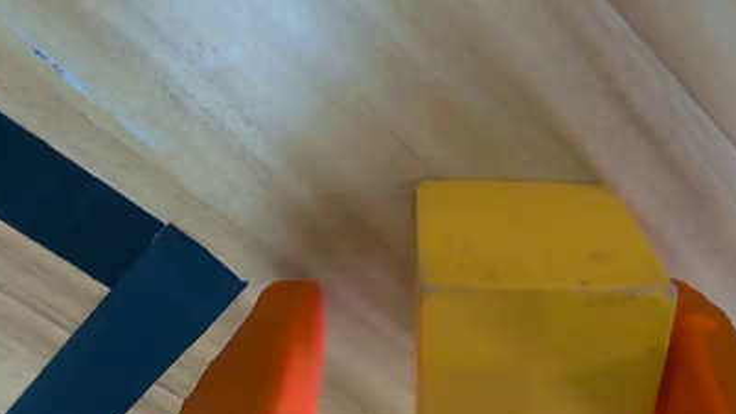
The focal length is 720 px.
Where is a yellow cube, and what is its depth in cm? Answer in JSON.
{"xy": [545, 321], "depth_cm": 11.2}
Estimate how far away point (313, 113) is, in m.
0.132
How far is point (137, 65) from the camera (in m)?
0.125
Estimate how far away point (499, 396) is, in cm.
11.9
